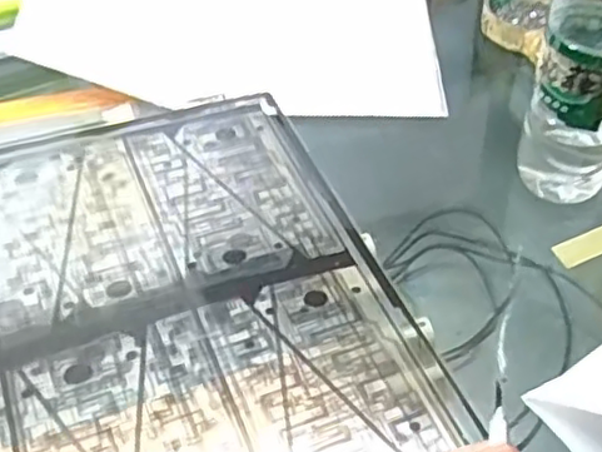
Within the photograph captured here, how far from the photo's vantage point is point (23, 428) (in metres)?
0.39

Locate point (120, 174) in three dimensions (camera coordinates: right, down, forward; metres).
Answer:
(-0.114, -0.032, 0.533)

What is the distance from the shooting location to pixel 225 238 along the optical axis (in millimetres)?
484

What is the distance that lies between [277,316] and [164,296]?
0.212 feet

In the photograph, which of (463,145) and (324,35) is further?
(463,145)

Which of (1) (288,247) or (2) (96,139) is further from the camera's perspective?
(2) (96,139)

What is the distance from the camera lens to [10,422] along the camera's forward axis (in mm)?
393

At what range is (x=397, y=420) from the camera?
37.8cm

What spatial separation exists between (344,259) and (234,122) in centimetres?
15.9

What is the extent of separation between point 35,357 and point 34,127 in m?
0.22

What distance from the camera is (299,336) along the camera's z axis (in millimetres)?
422

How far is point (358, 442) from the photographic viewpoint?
0.37 metres

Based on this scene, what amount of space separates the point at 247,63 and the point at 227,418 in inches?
12.60

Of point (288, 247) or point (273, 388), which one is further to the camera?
point (288, 247)

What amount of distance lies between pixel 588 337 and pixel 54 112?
457 millimetres

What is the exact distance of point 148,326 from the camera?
433mm

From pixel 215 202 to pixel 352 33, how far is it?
238 millimetres

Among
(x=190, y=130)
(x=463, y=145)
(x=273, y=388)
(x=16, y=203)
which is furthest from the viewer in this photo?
(x=463, y=145)

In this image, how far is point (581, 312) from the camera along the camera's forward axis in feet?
2.11

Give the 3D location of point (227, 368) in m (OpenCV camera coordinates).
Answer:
(-0.037, 0.075, 0.408)

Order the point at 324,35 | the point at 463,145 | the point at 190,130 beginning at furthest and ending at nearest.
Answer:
the point at 463,145
the point at 324,35
the point at 190,130

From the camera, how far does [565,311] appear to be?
0.65 metres

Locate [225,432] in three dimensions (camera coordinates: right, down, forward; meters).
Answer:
(-0.035, 0.101, 0.379)
